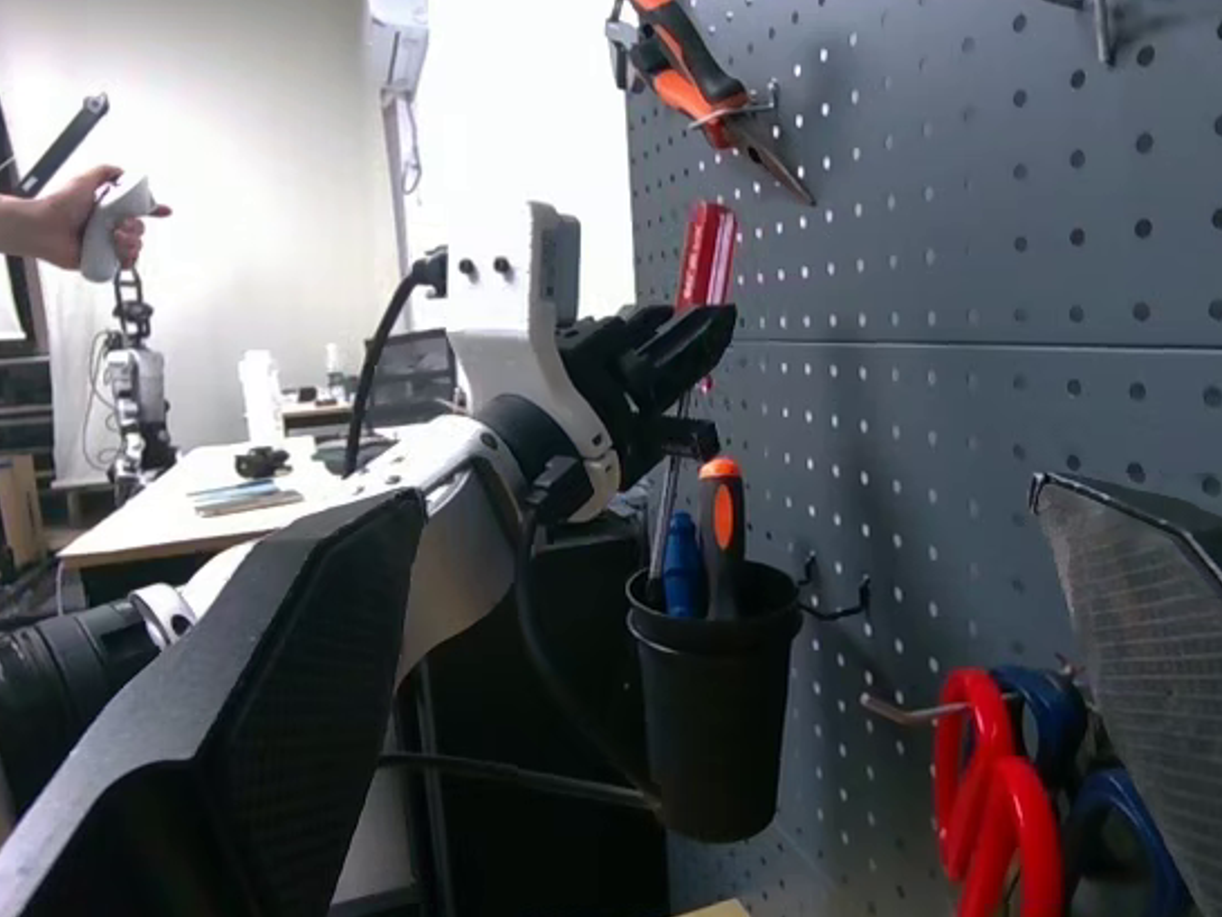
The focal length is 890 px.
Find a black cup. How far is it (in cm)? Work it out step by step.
Position in the image: (714, 678)
Opposite edges: (644, 710), (785, 699)
Apparent size = √((785 - 644)² + (710 - 699)²) = 141 px
True size ≈ 6.5 cm
Depth = focal length · true size / apparent size = 890 · 6.5 / 141 = 41.0 cm
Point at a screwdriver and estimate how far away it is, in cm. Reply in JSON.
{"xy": [723, 498], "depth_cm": 42.0}
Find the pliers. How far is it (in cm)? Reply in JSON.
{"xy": [669, 54], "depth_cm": 45.1}
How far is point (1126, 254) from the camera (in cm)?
24.7
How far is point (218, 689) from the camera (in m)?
0.07
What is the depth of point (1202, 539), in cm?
7.7
